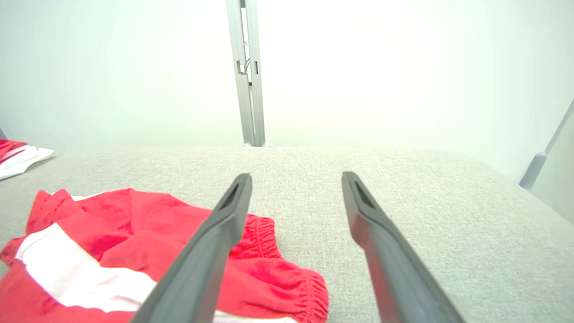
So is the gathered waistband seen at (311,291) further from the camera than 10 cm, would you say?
yes
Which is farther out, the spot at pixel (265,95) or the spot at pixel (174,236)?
Probably the spot at pixel (265,95).
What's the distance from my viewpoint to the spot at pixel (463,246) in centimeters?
Its depth is about 24 cm.
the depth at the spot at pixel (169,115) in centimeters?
Maybe 75 cm.
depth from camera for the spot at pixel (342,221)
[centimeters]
The camera is 27 cm from the spot at pixel (342,221).
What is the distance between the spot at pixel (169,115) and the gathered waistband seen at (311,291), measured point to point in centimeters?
They're about 77 cm apart.
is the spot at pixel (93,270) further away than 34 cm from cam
no
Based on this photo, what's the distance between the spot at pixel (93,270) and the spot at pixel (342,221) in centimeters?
It's about 25 cm.
